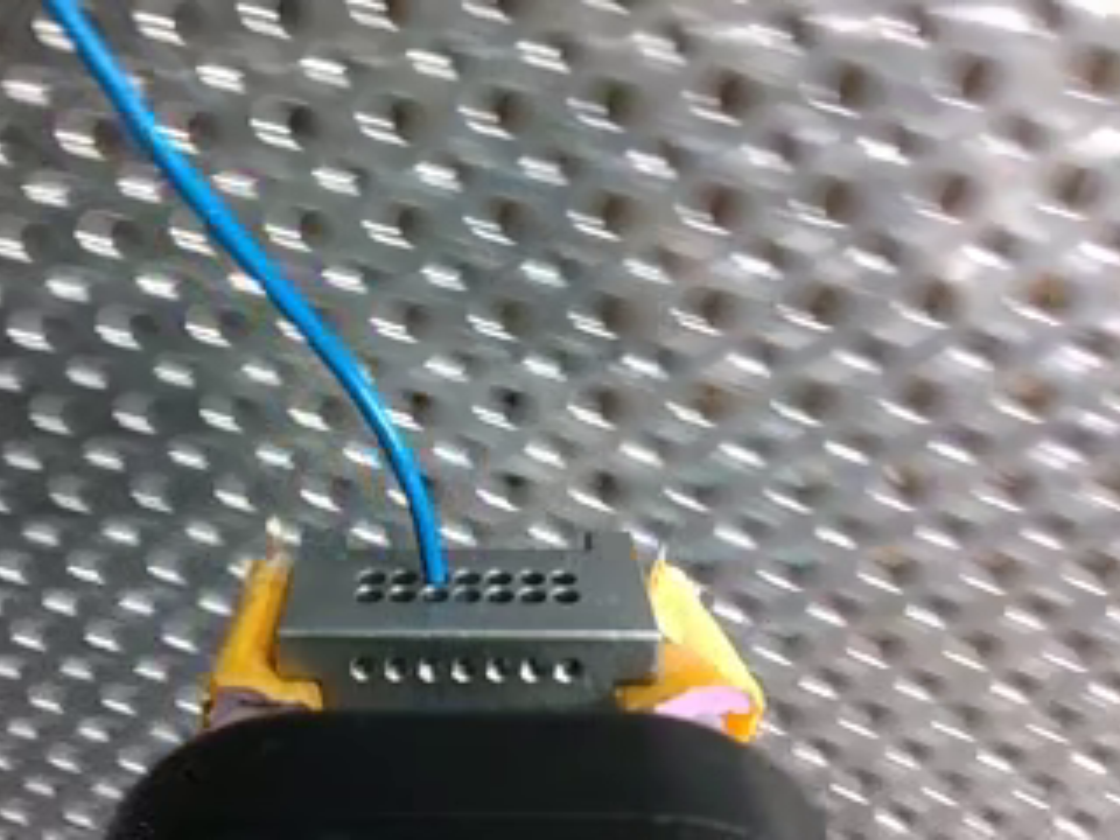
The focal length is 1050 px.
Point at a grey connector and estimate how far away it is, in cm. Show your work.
Location: (526, 638)
Endpoints: (280, 628), (651, 619)
Span in pixels = sqrt((651 - 280)^2 + (628 - 619)^2) = 371 px
Physical span ≈ 4.1 cm
Depth = focal length * physical span / span in pixels = 1050 * 4.1 / 371 = 11.6 cm
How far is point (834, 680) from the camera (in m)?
0.238
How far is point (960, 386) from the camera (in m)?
0.204
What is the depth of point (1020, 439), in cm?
20.7
